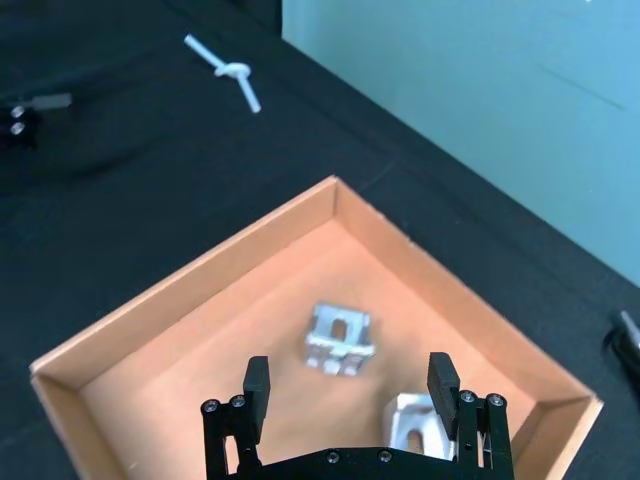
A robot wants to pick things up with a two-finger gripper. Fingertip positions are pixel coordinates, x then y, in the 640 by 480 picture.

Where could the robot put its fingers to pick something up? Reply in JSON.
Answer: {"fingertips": [[214, 87], [256, 70]]}

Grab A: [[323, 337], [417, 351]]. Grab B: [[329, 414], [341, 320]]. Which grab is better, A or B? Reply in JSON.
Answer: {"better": "B", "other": "slips"}

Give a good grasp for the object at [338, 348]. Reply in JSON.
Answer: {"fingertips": [[285, 351], [382, 377]]}

